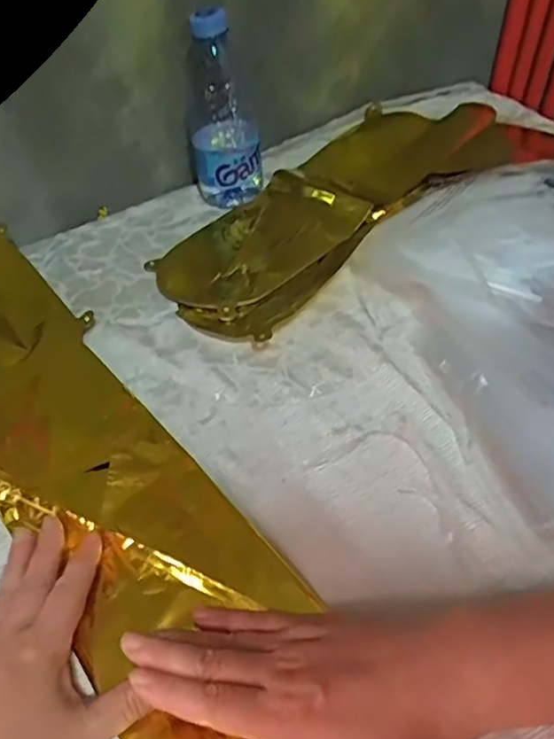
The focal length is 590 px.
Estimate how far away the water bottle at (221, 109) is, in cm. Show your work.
Edges: (206, 7), (233, 207)
Real span ~ 19.1 cm
Span in the image = sqrt((233 - 206)**2 + (207 - 7)**2) = 202 px
Depth = focal length * real span / span in the image = 590 * 19.1 / 202 = 55.8 cm
